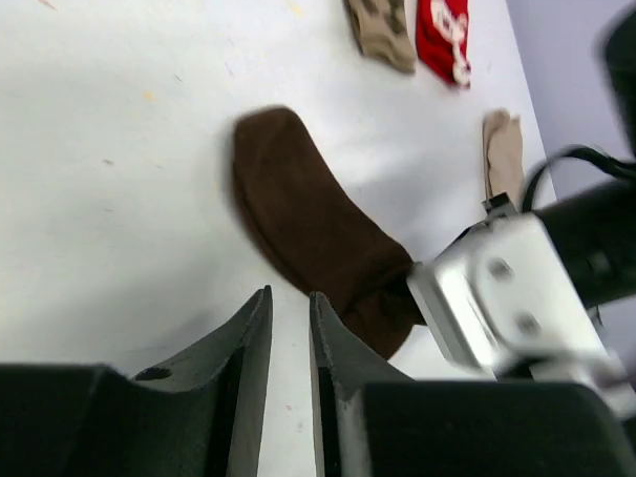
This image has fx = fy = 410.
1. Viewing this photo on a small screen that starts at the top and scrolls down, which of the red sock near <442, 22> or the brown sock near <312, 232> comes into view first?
The red sock.
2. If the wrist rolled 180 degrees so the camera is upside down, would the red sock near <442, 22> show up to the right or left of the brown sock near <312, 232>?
Left.
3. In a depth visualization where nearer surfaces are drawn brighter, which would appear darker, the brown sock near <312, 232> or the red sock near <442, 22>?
The red sock.
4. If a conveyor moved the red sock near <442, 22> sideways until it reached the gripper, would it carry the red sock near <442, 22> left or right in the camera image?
Left.
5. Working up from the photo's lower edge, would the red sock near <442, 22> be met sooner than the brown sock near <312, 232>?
No.
